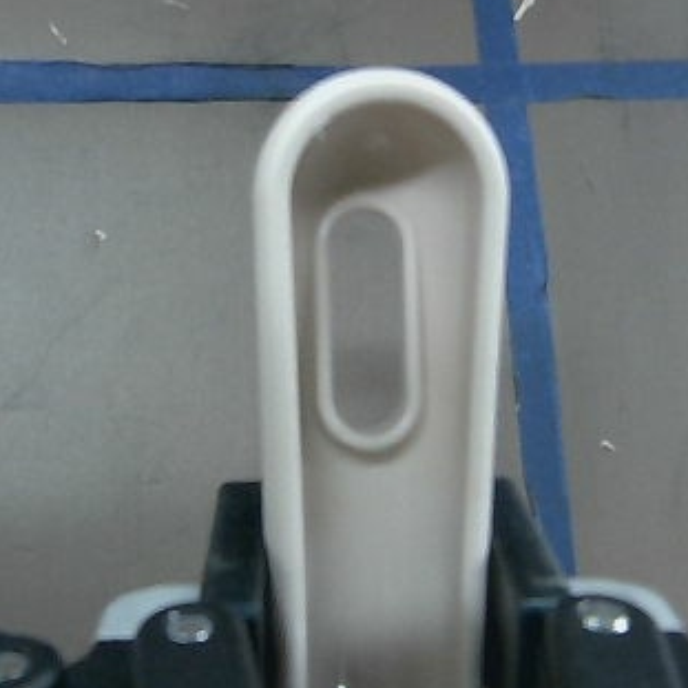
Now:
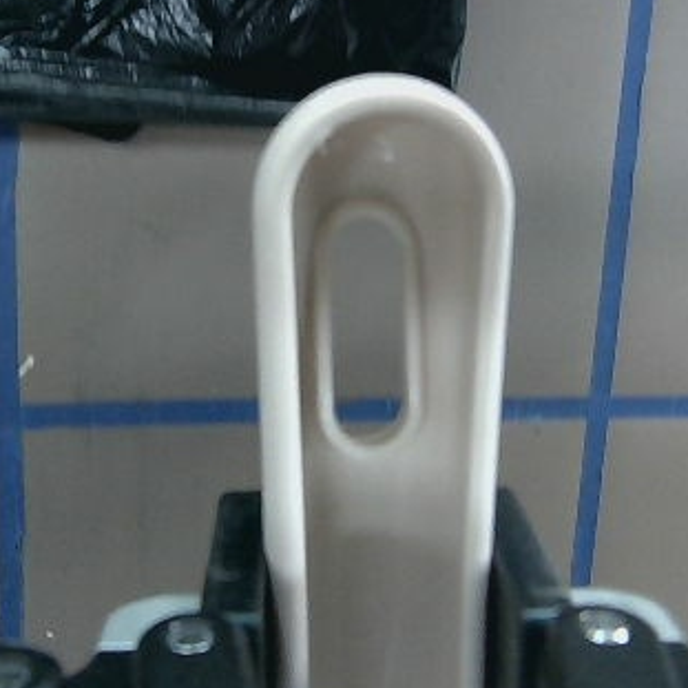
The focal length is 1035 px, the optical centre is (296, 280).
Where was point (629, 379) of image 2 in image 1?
out of view
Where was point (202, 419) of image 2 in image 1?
out of view
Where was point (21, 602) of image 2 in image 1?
[554, 399]
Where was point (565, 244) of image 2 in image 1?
out of view
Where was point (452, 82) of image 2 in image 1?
out of view
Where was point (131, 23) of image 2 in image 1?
out of view
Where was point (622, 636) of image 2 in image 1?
on the gripper
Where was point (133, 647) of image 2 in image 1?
on the gripper
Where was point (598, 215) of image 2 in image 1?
out of view
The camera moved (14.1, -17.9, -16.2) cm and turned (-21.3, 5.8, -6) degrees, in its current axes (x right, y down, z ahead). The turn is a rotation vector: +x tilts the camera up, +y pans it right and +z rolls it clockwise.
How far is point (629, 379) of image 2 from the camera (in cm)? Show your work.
In image 1: out of view, so can't triangulate
Depth by eye ≈ 43.1 cm
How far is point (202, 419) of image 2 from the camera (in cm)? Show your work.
In image 1: out of view, so can't triangulate
Depth by eye ≈ 39.6 cm
